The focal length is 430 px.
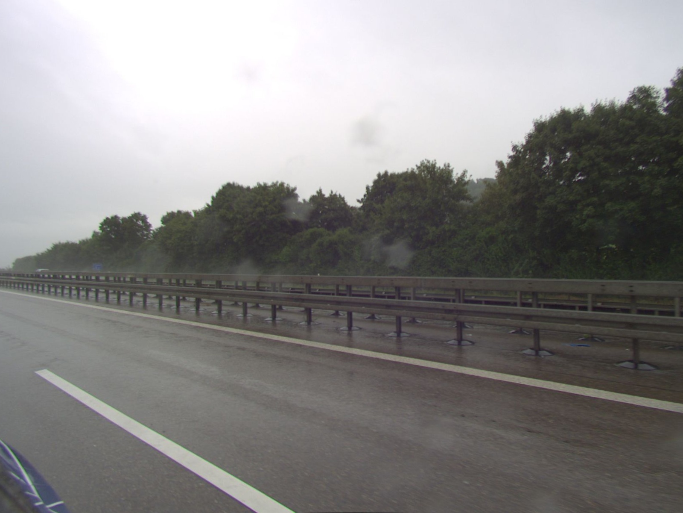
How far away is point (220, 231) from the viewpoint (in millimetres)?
54135

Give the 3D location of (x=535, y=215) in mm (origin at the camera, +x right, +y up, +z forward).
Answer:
(13295, 2717, 28721)

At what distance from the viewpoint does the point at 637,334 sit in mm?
5281

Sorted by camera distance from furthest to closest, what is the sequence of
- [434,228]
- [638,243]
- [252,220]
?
1. [252,220]
2. [434,228]
3. [638,243]

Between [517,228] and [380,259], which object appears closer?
[517,228]

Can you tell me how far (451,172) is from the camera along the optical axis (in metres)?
35.2

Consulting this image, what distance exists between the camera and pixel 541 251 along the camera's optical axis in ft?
93.4

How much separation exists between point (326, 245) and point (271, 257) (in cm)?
942

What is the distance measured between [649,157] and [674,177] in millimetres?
1622

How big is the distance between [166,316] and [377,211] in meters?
26.8

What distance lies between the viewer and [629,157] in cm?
2418

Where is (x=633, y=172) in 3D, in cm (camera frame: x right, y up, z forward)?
(1729, 484, 2453)

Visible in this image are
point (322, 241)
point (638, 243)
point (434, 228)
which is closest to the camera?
point (638, 243)

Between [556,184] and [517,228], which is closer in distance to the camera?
[556,184]

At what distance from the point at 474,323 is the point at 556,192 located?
22480 mm

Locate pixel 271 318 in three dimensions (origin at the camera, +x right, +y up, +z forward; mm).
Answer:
(-1809, -1552, 11079)

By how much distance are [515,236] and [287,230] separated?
26938 mm

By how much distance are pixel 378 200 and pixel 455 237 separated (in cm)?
1303

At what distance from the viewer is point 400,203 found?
37.6 metres

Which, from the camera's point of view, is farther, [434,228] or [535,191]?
[434,228]

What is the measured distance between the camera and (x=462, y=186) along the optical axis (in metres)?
34.8

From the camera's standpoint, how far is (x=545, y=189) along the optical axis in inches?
1064

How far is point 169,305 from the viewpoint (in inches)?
673
